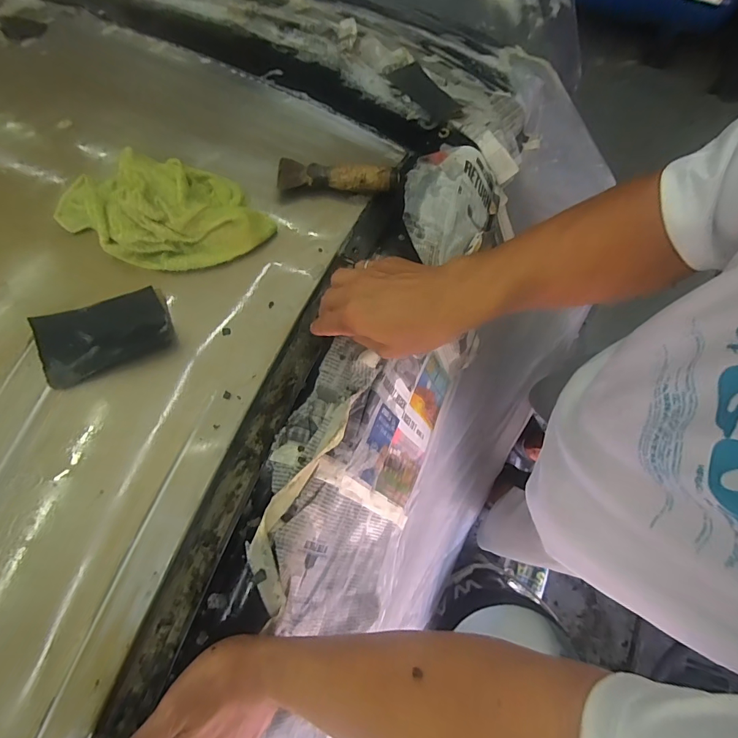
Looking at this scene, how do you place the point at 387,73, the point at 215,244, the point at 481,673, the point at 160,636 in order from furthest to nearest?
the point at 387,73 > the point at 215,244 > the point at 160,636 > the point at 481,673

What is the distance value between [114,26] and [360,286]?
0.592 meters

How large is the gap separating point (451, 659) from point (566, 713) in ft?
0.220

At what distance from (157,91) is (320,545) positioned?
0.585 metres

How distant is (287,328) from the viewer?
416 mm

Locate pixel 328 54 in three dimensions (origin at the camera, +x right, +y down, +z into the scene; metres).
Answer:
(-0.063, -0.487, 0.624)

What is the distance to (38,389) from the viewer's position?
0.360m

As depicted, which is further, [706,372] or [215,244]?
[215,244]

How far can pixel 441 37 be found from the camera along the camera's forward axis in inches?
32.72

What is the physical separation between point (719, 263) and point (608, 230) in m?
0.089

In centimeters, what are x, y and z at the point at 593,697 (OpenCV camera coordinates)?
(11.2, 16.4, 20.1)

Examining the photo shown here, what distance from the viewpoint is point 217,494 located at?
0.373 meters

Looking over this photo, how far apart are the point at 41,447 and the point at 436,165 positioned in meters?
0.538

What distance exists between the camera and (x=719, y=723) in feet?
0.576

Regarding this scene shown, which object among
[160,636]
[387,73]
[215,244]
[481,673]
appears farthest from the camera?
[387,73]

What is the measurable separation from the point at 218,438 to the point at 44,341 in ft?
0.595

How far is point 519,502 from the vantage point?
2.250ft

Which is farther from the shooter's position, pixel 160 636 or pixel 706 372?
pixel 160 636

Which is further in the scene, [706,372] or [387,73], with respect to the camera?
[387,73]

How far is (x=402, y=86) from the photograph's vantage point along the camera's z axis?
0.605 m

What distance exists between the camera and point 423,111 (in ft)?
1.957

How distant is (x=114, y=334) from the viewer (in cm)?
37.9

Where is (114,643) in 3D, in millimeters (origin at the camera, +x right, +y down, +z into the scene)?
(-205, 220, 323)
